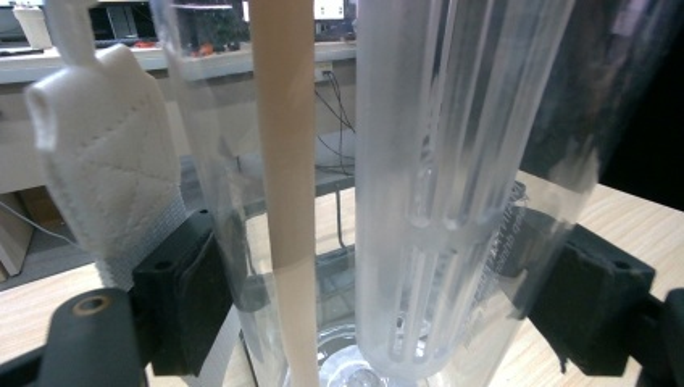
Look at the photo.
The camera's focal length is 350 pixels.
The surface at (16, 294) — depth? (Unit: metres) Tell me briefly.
That's 0.317 metres.
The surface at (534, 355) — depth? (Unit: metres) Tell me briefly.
That's 0.245 metres.
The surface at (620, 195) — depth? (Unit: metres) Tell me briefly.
That's 0.433 metres.
